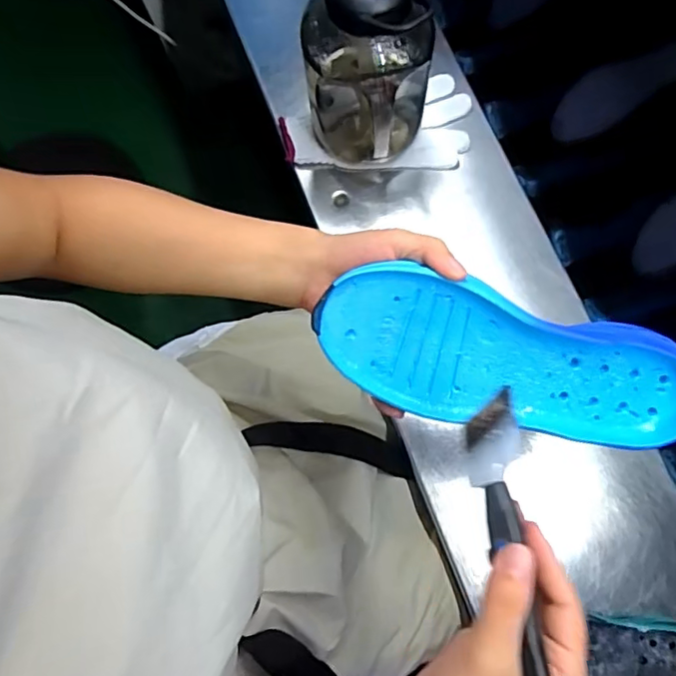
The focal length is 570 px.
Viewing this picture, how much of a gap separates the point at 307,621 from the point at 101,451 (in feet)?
0.928

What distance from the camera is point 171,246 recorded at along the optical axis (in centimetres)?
38.3

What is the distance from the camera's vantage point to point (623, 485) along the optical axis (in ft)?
1.834

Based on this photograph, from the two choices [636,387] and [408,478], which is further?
[408,478]

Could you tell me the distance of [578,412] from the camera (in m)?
0.370

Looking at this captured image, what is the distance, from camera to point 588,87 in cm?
70.8

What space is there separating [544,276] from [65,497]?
0.539 m

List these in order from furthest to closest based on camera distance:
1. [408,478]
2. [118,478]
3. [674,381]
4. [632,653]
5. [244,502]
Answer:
[408,478], [632,653], [674,381], [244,502], [118,478]

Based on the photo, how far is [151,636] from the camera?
23.6 centimetres

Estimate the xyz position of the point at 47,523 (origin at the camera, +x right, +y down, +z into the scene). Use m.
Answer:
(-0.103, 0.066, 0.214)

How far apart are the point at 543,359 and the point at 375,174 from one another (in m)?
0.381

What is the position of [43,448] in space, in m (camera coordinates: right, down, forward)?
(-0.109, 0.041, 0.222)

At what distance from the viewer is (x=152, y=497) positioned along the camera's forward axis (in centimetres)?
26.3

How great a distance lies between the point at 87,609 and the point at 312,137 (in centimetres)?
56.6

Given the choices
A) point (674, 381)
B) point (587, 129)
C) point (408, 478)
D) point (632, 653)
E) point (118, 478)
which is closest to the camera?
point (118, 478)

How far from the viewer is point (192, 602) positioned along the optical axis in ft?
0.860

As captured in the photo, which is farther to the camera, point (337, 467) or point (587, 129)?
point (587, 129)

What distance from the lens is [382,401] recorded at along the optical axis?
0.369 metres

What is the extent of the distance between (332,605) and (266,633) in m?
0.062

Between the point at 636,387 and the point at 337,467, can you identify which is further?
the point at 337,467

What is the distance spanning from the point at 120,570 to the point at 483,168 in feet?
1.877

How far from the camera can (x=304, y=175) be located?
0.691 metres

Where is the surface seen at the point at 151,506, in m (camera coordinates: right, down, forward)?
(-0.082, 0.075, 0.261)
